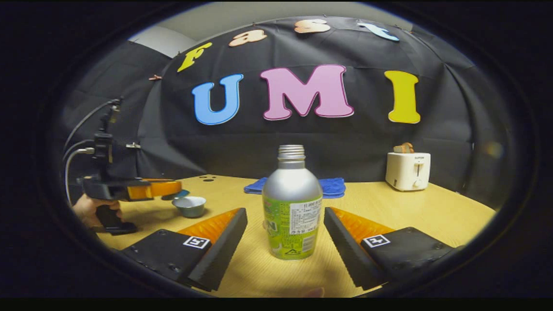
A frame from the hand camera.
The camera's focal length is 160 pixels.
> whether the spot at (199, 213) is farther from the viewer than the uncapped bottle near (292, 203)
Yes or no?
yes
